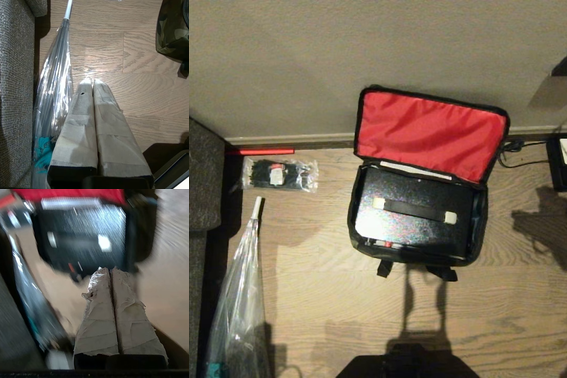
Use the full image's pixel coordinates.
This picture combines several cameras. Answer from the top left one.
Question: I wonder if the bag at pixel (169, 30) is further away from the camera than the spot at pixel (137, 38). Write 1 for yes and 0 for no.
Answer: 0

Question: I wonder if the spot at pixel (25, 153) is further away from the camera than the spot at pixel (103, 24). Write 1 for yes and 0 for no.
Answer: 0

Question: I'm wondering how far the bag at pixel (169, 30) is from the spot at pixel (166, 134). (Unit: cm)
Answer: Looks like 30.4 cm.

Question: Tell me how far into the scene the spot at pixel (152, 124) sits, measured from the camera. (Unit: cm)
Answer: The camera is 61.0 cm from the spot at pixel (152, 124).

